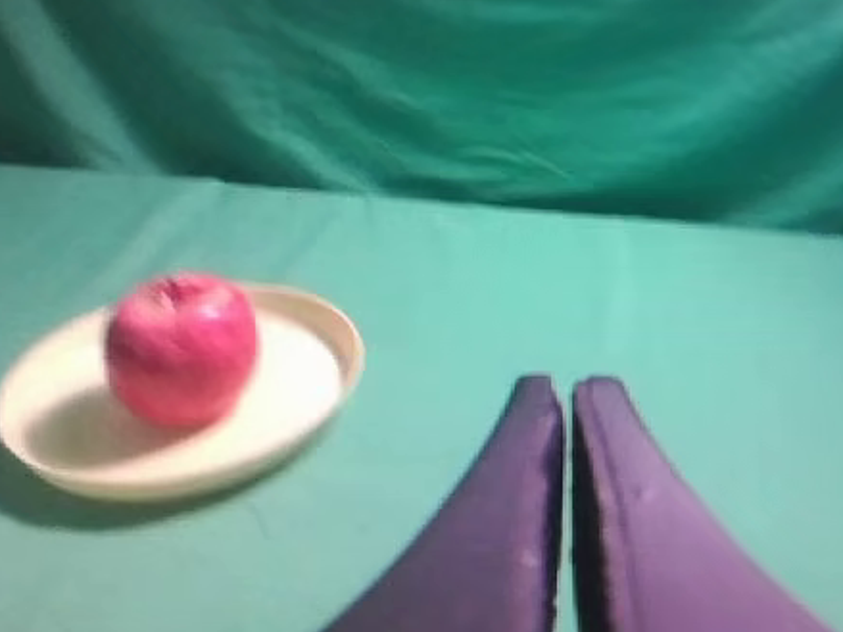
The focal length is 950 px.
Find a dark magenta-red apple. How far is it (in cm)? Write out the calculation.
Location: (181, 348)
Edge pixels: (181, 275), (181, 431)
Size in pixels = 431 − 275 = 156 px
Real size ≈ 8.1 cm
Distance from the camera = focal length × real size ÷ size in pixels = 950 × 8.1 ÷ 156 = 49.3 cm
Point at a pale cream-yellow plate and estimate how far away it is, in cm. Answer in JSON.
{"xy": [64, 438], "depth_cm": 49.5}
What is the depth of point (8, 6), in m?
0.806
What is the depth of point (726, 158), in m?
0.765
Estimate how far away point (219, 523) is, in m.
0.448
